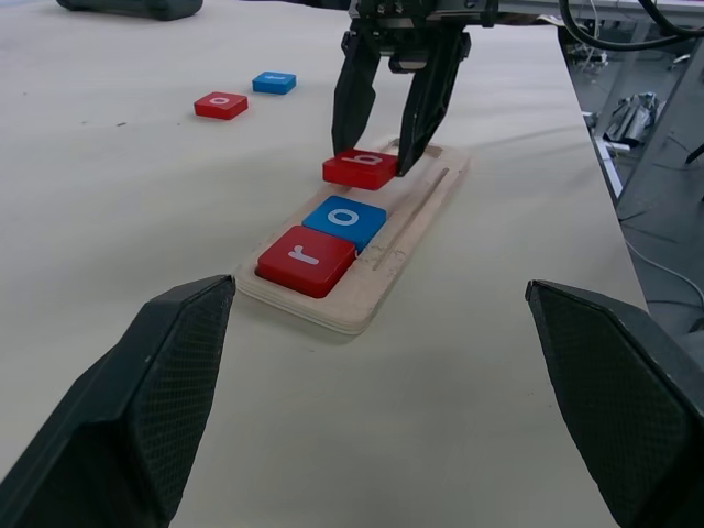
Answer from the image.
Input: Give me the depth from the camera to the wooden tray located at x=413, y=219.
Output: About 22.4 cm from the camera.
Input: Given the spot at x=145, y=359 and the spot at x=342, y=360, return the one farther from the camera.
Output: The spot at x=342, y=360, it's more distant.
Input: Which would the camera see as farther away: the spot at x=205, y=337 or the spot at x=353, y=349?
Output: The spot at x=353, y=349 is further.
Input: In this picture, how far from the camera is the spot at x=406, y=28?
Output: The camera is 22.2 cm from the spot at x=406, y=28.
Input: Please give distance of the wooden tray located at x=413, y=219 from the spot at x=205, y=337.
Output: The distance is about 15.8 cm.
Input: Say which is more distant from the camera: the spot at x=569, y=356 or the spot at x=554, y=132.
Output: Probably the spot at x=554, y=132.
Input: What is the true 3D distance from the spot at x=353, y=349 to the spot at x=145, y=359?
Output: I get 10.5 cm.
